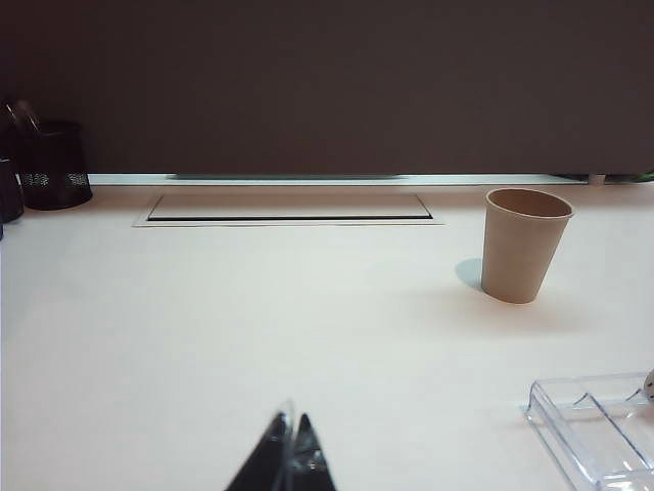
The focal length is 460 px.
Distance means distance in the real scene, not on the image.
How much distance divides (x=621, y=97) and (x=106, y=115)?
0.738m

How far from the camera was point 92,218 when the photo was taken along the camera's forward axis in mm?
588

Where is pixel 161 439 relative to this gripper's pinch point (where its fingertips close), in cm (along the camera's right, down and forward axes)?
(-10.0, 8.3, 19.9)

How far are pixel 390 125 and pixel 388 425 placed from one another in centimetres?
47.2

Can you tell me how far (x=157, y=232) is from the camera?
55.8 cm

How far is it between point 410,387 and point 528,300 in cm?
17.7

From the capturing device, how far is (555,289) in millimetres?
472

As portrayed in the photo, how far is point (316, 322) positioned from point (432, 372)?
0.360 ft

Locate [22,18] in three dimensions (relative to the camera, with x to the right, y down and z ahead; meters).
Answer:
(-0.383, -0.279, 0.565)

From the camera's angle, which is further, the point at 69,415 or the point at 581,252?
the point at 581,252

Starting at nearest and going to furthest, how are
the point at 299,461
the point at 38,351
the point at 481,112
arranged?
the point at 299,461, the point at 38,351, the point at 481,112

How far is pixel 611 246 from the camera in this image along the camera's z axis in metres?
0.568

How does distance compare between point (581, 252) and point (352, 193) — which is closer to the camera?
point (581, 252)

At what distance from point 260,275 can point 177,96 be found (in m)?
0.308

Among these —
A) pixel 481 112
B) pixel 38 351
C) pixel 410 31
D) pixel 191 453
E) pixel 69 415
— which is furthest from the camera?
pixel 481 112

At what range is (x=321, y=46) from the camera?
2.014 ft

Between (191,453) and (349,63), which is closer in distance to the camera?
(191,453)

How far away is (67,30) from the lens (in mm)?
576

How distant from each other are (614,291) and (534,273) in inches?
4.37

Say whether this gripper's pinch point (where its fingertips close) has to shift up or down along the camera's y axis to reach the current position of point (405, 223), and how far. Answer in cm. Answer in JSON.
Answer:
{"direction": "up", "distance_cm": 6.8}

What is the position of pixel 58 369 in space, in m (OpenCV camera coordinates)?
(-0.206, 0.091, 0.346)

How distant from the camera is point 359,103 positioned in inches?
25.82

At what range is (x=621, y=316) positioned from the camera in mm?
433

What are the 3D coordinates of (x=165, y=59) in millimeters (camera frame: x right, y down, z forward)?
(-221, -242, 604)

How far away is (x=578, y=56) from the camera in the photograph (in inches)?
25.78

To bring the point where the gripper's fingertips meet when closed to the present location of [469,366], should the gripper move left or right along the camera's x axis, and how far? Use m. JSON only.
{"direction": "right", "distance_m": 0.114}

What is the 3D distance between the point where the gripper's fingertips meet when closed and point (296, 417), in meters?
0.232
